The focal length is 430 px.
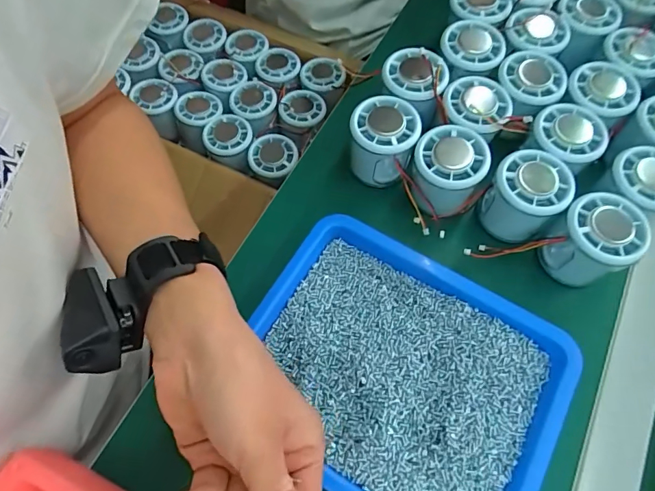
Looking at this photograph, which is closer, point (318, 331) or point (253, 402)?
point (253, 402)

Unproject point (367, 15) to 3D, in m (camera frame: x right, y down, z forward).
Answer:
(0.063, -0.360, 0.666)

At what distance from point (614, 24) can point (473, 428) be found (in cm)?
37.5

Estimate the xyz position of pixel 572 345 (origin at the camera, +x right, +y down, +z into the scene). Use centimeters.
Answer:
(17.2, 7.0, 29.9)

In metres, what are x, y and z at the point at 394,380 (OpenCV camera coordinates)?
(0.048, 0.096, 0.303)

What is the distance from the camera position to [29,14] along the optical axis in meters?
0.206

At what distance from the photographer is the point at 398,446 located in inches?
11.17

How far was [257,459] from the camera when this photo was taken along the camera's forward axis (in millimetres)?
210

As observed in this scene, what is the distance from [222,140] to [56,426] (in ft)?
1.049

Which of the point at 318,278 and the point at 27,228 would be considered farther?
the point at 318,278

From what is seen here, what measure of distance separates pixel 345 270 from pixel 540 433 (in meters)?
0.177

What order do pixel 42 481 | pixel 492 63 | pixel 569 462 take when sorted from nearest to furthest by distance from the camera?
pixel 42 481 → pixel 569 462 → pixel 492 63

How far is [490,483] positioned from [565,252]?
0.172 m

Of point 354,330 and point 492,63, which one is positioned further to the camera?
point 492,63

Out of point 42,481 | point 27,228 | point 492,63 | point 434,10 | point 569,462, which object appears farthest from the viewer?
point 434,10

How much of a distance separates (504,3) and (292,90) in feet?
0.838

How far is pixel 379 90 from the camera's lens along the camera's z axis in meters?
0.353

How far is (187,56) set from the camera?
0.542 meters

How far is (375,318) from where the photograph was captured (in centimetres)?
32.4

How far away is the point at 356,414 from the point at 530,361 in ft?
0.432

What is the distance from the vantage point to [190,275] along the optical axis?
0.251 meters

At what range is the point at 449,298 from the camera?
0.326 m

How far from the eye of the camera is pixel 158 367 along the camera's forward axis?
9.34 inches
